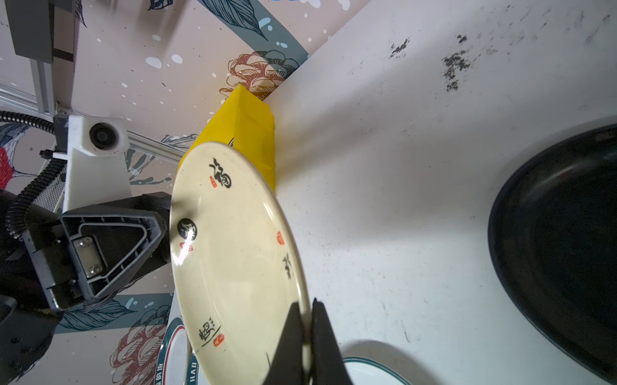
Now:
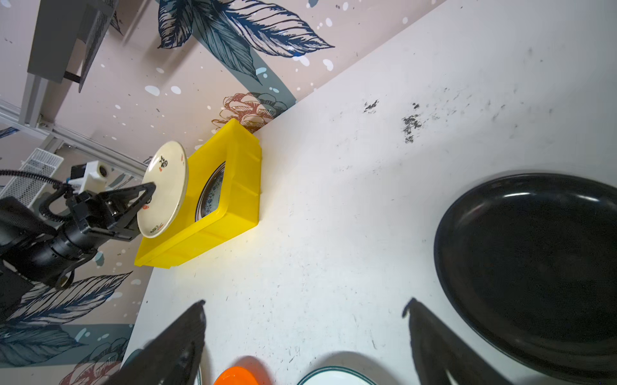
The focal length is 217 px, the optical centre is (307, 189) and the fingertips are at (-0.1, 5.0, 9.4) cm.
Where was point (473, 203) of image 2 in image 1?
[555, 166]
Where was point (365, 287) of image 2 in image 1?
[395, 272]
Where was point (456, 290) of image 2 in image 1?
[519, 281]
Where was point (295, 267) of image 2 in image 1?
[315, 246]
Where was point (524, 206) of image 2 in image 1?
out of view
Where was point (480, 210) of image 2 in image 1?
[566, 176]
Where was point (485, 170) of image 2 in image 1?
[571, 118]
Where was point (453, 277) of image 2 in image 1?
[516, 264]
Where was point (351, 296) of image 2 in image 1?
[379, 281]
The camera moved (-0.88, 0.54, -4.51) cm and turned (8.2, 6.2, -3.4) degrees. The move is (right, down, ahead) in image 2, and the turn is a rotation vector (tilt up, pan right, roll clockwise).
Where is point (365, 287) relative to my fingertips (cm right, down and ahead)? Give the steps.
Match in image 1: (395, 272)
Lens distortion: small
Corrected for the turn = (395, 272) rotated by (-8.2, -6.2, 3.4) degrees = (368, 311)
Shift in y = 311 − 287 = 24 px
Pixels from centre = 311 − 189 = 122 px
Depth = (focal length × move down − pixels from centre × move ahead) / shift = (217 × 0.54 − 122 × (-4.51)) / 24 = (117.18 − (-550.22)) / 24 = 667.4 / 24 = 27.8 cm
Right of the camera ≈ 7.4 cm
Down from the camera ≈ 11.9 cm
Offset = (right, down, depth) − fingertips = (7.4, 11.9, 27.8) − (-0.1, 5.0, 9.4) = (7.5, 6.9, 18.4) cm
Would closing now pinch that exact spot? no
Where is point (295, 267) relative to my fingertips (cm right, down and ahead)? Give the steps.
Match in image 1: (315, 246)
Lens distortion: small, but non-square pixels can throw off triangulation
Depth ≈ 34.9 cm
Right of the camera ≈ -1.9 cm
Down from the camera ≈ 11.9 cm
Offset = (right, down, depth) − fingertips = (-1.9, 11.9, 34.9) − (-0.1, 5.0, 9.4) = (-1.8, 6.9, 25.5) cm
Would closing now pinch that exact spot? no
